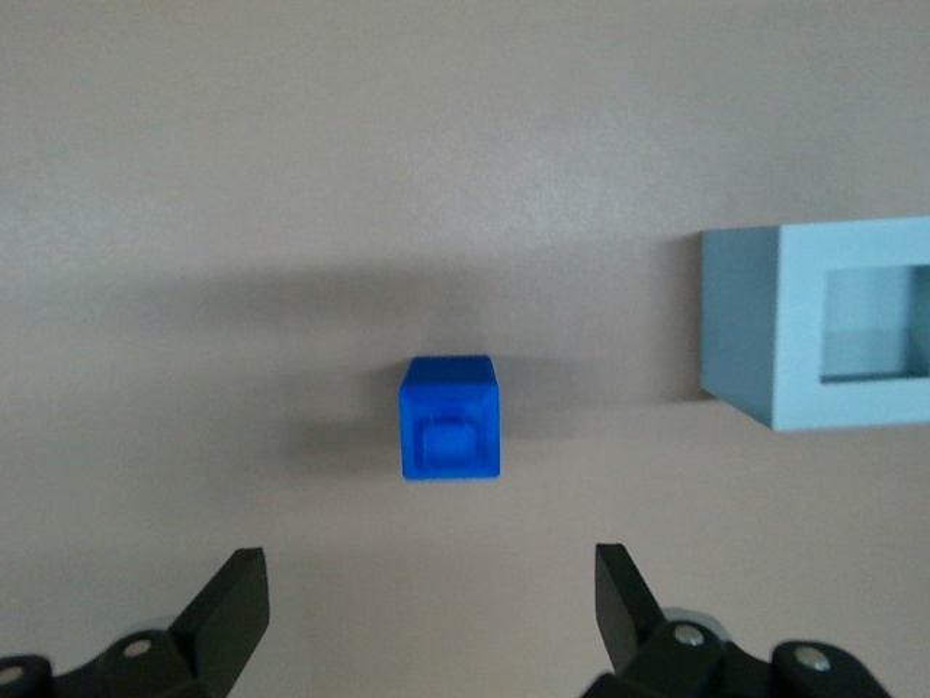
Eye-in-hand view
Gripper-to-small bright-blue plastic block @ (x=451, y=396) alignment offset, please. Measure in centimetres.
Right 0.0 centimeters, then up 2.1 centimeters.

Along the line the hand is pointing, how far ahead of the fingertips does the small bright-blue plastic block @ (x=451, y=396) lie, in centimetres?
Approximately 9.6 centimeters.

